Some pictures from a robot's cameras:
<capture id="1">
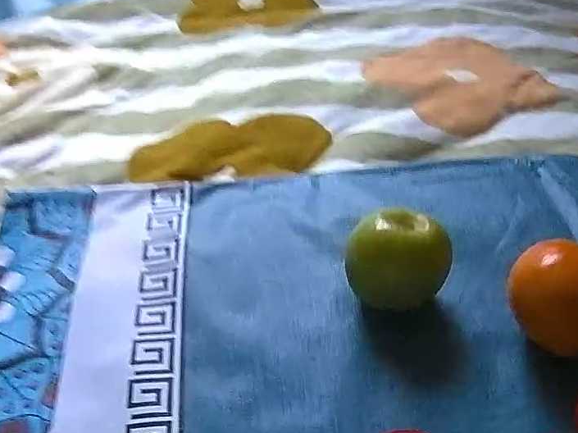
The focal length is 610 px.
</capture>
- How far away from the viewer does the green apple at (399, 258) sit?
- 283 millimetres.
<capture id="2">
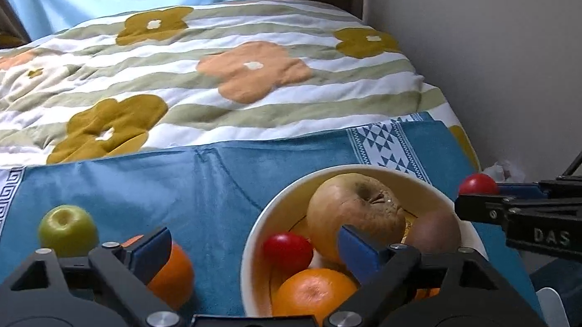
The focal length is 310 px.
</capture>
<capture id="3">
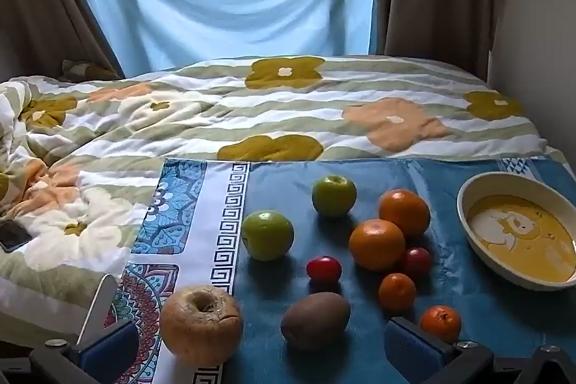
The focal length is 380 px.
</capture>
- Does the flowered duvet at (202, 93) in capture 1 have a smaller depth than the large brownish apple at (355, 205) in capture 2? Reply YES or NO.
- NO.
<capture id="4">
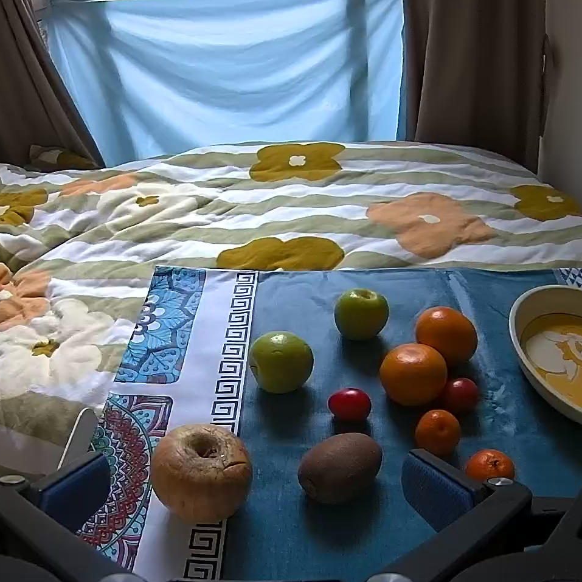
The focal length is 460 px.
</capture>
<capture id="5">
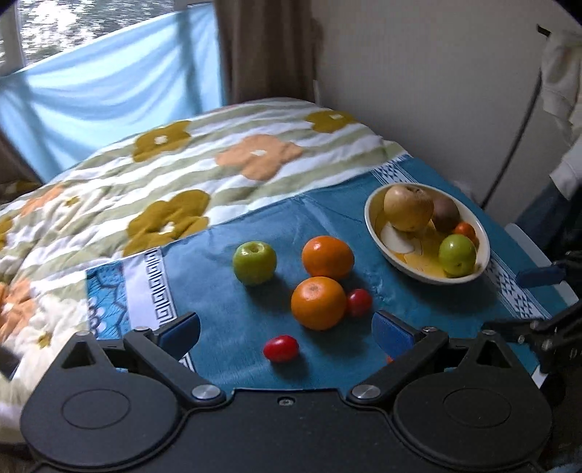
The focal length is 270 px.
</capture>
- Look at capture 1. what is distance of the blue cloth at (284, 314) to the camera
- 310 millimetres.
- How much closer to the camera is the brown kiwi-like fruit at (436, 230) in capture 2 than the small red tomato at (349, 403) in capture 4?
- 153 millimetres.
